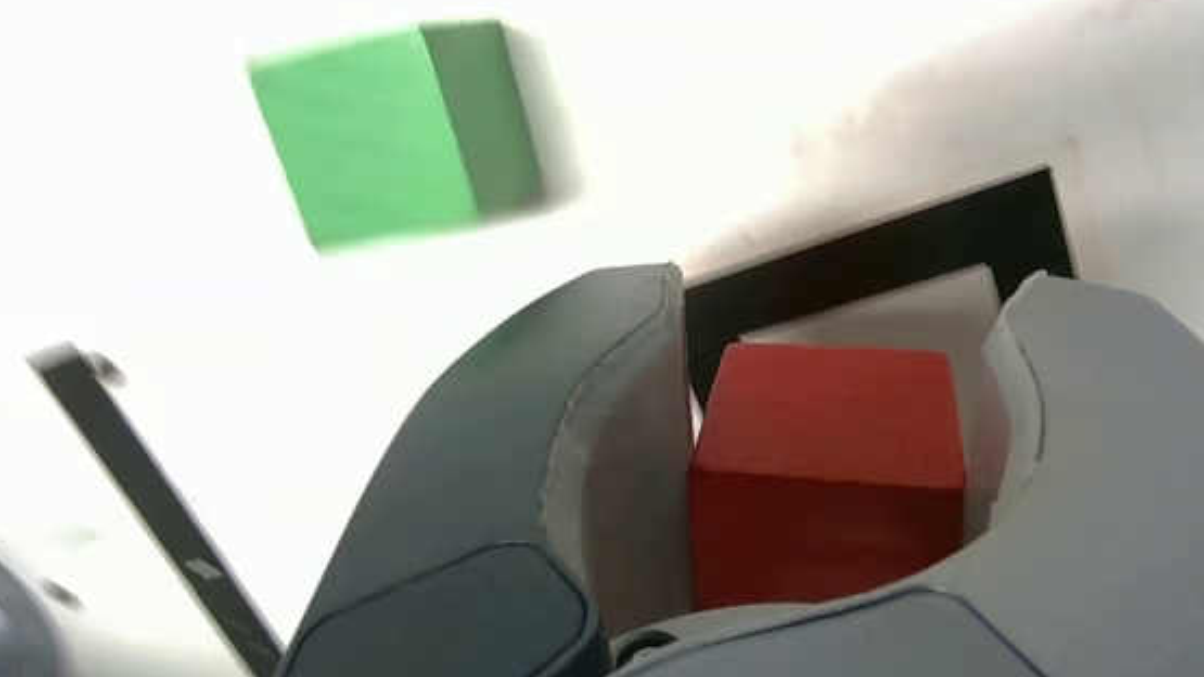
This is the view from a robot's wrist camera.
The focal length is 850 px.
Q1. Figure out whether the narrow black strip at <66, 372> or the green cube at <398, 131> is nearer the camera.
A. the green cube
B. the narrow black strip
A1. A. the green cube

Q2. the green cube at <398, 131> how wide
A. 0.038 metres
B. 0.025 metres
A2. A. 0.038 metres

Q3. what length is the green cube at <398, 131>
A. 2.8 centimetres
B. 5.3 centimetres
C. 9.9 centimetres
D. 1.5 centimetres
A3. B. 5.3 centimetres

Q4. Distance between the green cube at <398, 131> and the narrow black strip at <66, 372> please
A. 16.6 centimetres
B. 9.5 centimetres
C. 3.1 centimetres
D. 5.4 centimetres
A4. A. 16.6 centimetres

